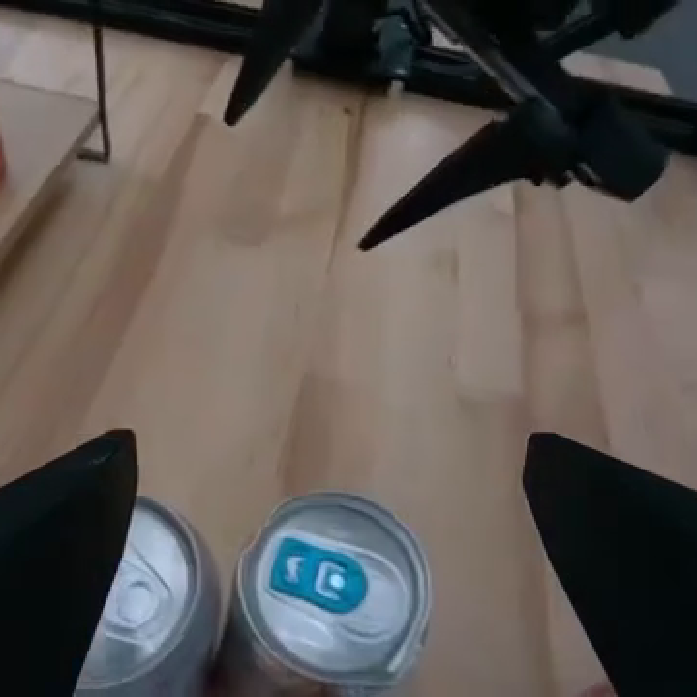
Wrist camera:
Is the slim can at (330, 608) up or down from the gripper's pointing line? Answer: down
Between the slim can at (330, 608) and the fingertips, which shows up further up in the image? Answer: the fingertips
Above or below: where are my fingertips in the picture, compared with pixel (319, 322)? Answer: below
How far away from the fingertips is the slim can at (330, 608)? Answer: 2.7 in
